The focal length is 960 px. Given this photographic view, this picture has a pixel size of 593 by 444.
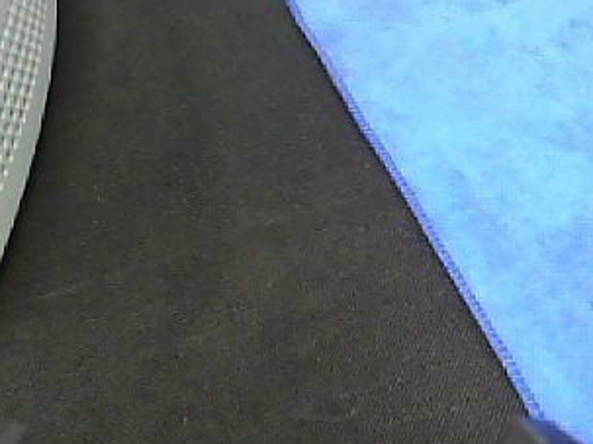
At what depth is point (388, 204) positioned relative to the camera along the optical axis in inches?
19.10

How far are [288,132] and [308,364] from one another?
150 mm

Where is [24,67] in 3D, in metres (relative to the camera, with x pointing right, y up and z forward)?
(-0.146, 0.083, 0.515)

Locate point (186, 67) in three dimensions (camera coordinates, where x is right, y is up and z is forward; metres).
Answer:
(-0.065, 0.092, 0.572)

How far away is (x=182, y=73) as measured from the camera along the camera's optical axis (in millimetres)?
568

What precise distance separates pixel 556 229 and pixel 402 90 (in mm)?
124

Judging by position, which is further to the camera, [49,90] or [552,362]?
[49,90]

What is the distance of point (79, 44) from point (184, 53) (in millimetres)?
70

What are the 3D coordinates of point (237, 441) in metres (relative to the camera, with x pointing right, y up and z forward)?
(-0.025, -0.093, 0.406)

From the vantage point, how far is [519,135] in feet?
1.665

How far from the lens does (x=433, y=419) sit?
1.327ft

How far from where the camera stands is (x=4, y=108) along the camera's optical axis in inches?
18.91

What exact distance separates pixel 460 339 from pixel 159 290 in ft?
0.472

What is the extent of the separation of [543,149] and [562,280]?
0.275 ft

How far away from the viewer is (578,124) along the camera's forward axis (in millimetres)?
509

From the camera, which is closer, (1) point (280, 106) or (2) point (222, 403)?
(2) point (222, 403)

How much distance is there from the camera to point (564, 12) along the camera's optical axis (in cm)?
56.9

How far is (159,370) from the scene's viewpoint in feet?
1.418

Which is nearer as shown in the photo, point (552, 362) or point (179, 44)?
point (552, 362)

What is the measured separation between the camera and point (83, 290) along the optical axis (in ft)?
1.531

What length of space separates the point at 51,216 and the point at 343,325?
0.170 m
